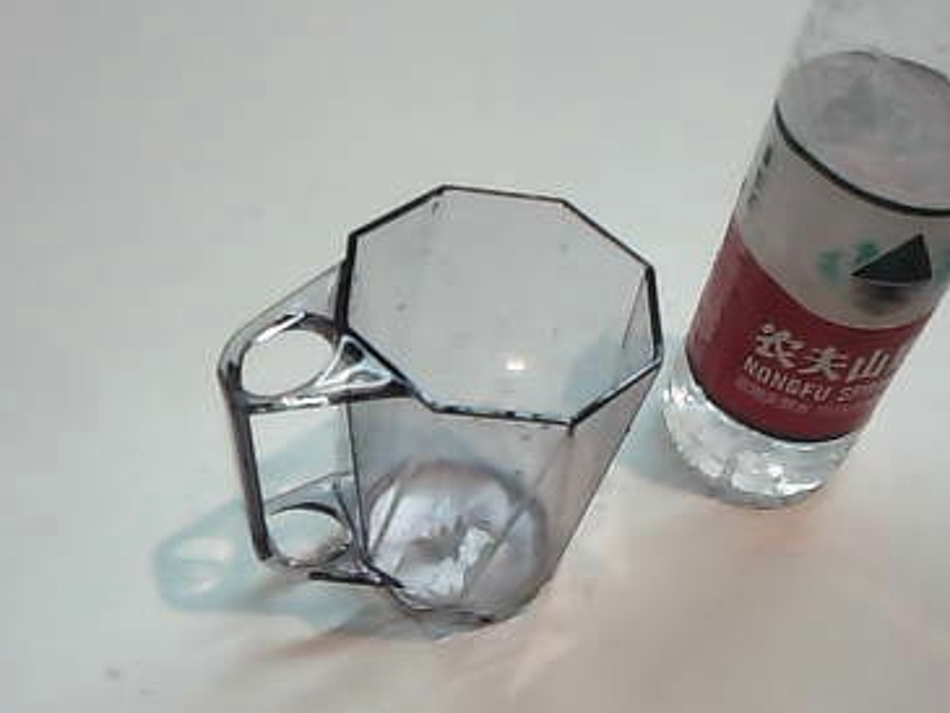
Prompt: What's the mug at (x=488, y=321)'s width, in cm? Roughly is fine. Just the number.
Response: 9

Prompt: Distance of the mug at (x=488, y=321) relative to the bottle at (x=946, y=24), in cm? Roughly is fine. Just the number.
Response: 13

Prompt: Which is nearest the camera out of the bottle at (x=946, y=24) and the mug at (x=488, y=321)?
Response: bottle

